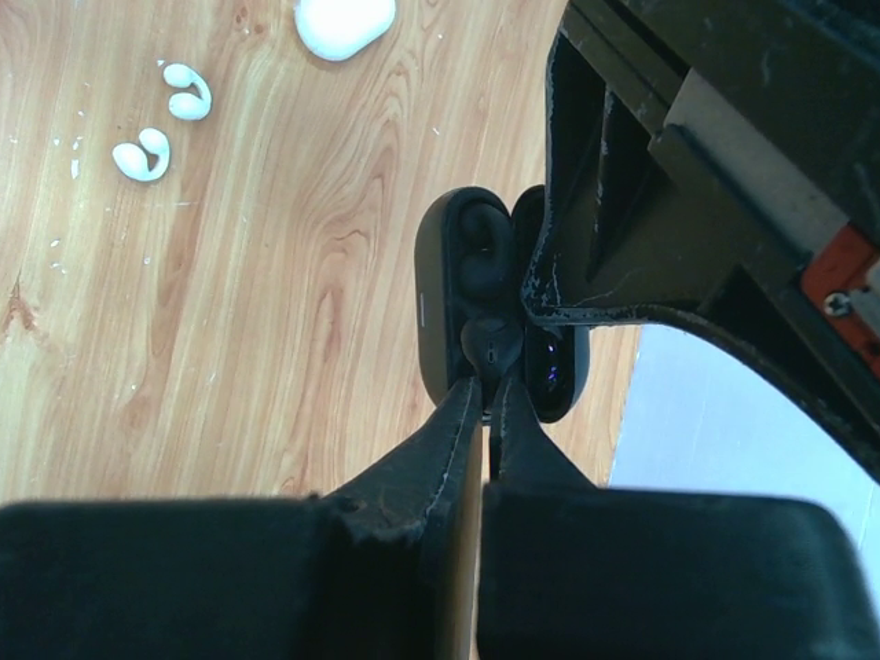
open gripper how much for the black earbud at (487, 233), in mm? Return JSON.
Answer:
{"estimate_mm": 13}
Please tell me how long the black earbud at (487, 233) is. I need it in mm. Return JSON.
Answer:
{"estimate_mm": 26}
Depth of the white earbud at (131, 158) from the viewer, in mm? Return JSON.
Answer:
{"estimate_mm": 298}
